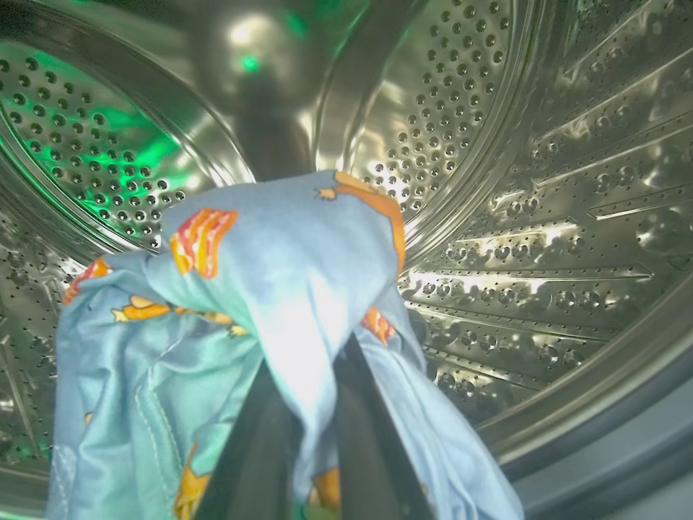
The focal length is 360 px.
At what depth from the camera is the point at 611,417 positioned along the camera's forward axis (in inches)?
5.08

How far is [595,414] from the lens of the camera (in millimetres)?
134

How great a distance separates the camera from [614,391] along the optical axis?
13.2cm

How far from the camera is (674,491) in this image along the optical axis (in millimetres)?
103

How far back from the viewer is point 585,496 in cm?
12.0

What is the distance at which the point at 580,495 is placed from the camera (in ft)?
0.399
